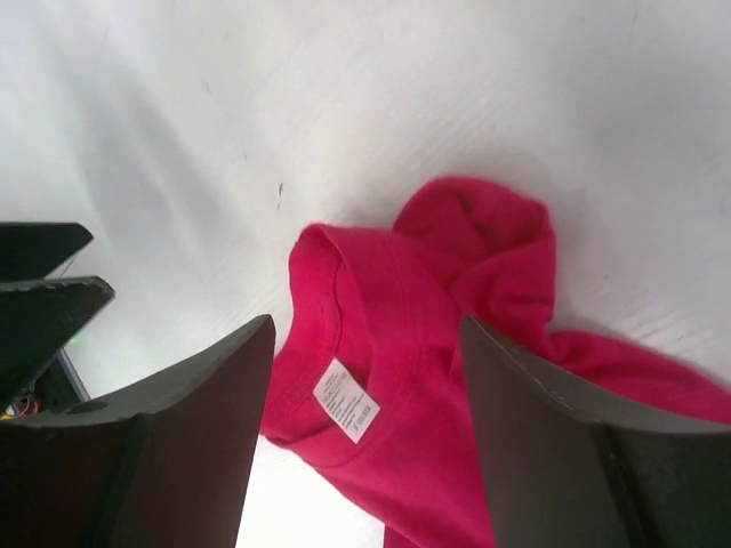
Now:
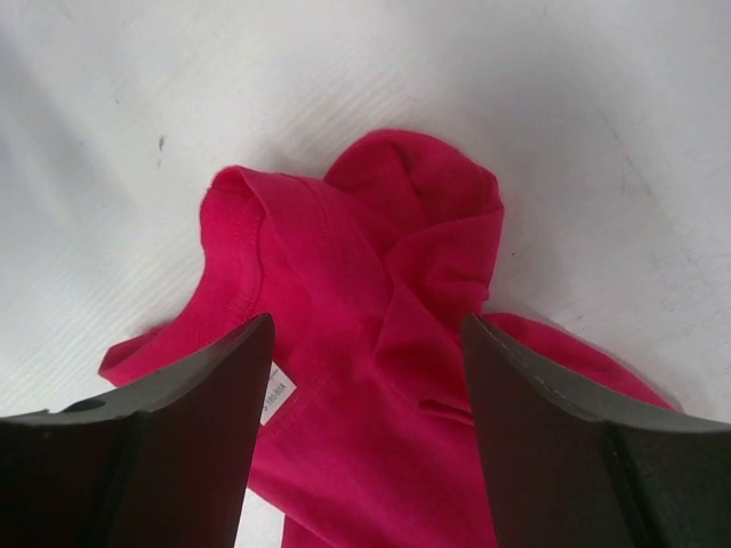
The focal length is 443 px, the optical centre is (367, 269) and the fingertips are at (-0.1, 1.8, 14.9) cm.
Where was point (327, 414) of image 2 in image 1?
[412, 433]
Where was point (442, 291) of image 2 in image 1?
[508, 315]
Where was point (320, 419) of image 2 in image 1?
[407, 438]
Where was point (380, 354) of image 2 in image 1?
[455, 376]
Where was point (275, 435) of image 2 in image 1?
[369, 453]
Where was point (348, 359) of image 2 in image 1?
[424, 382]
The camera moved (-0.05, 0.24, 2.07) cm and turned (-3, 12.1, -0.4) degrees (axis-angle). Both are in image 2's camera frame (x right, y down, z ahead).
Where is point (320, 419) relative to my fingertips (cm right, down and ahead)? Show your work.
Same point in image 1: (407, 438)
Lens distortion: small
Corrected for the turn = (407, 438) rotated by (3, -12.1, 0.4) degrees = (312, 412)
Shift in x = 312 - 320 = -8 px, too small to triangulate
Estimated depth ~ 20.5 cm
Right of the camera = (x - centre x) * depth / focal length = (320 - 367) * 20.5 / 443 = -2.2 cm
Down from the camera = (y - centre y) * depth / focal length = (419 - 269) * 20.5 / 443 = 6.9 cm
From the fingertips = (right, down, depth) - fingertips = (-2.2, 6.9, 20.5) - (-0.1, 1.8, 14.9) = (-2.1, 5.1, 5.6) cm
Would closing now pinch that exact spot? no
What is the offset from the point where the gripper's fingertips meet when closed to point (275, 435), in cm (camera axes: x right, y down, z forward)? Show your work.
Same point in image 1: (369, 453)
Lens distortion: small
Corrected for the turn = (369, 453) rotated by (3, -12.1, 0.4) degrees = (274, 430)
Shift in y = 430 - 435 = -5 px, too small to triangulate
Estimated depth ~ 21.2 cm
Right of the camera ~ -4.5 cm
Down from the camera ~ 8.1 cm
From the fingertips = (right, down, depth) - fingertips = (-4.5, 8.1, 21.2) - (-0.1, 1.8, 14.9) = (-4.4, 6.3, 6.3) cm
Would closing now pinch that exact spot? no
